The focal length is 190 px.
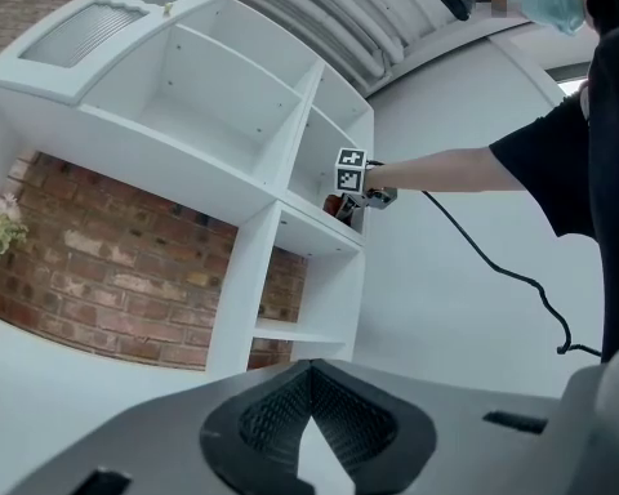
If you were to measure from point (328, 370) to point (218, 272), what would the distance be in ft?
1.874

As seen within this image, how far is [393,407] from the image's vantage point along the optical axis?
0.174 feet

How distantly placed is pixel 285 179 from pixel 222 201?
0.527 feet

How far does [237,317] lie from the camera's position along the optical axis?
1.144 ft

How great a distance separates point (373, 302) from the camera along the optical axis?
32.20 inches

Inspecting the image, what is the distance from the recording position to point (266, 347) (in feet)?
2.082

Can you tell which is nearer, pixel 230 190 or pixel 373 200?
pixel 230 190

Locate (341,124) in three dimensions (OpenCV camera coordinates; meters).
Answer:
(0.147, -0.580, 0.838)

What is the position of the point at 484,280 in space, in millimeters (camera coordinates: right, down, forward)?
(579, 98, 513)

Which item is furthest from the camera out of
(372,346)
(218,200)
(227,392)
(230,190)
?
(372,346)

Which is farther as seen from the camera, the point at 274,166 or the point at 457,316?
the point at 457,316

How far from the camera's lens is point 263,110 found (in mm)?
523

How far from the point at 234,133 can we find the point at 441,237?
0.849 metres

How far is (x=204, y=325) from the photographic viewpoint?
1.707ft

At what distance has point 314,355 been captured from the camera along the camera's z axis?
524 mm

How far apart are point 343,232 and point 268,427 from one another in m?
0.464

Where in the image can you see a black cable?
(528,280)

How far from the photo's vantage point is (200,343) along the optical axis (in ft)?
1.650
